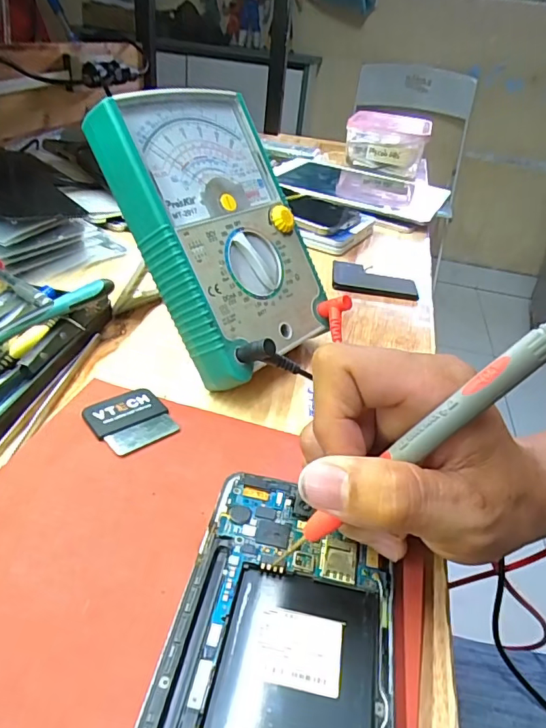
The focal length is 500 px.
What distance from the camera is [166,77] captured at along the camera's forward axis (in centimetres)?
181.6

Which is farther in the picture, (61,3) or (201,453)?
(61,3)

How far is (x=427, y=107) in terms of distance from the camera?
2.136 metres

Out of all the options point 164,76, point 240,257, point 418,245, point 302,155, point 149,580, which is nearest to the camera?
point 149,580

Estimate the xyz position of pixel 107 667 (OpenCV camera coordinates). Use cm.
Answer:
(-5.5, 10.1, 16.7)

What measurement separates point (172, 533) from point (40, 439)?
0.089 meters

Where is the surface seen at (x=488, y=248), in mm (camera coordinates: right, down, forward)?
(1021, -549, 2367)

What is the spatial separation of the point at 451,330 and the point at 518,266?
819 millimetres

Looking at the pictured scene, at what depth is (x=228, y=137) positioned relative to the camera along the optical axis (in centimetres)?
31.7

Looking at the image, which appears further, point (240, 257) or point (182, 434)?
point (240, 257)

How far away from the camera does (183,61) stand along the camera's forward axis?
1772 mm

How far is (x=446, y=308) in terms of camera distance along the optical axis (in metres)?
2.125

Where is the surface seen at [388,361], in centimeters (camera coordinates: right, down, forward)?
(3.9, -0.1, 17.0)

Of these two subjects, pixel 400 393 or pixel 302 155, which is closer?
pixel 400 393

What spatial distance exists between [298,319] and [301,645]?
192 mm

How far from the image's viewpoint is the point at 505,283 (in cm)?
238.9

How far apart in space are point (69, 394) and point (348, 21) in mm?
2262

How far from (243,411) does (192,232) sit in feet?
0.347

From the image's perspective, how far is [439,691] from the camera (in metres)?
0.178

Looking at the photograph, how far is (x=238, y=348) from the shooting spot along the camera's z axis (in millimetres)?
280

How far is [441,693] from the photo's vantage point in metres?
0.178

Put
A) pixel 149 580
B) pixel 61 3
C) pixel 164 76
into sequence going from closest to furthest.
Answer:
pixel 149 580, pixel 164 76, pixel 61 3

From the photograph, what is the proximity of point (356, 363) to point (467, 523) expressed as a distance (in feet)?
0.209
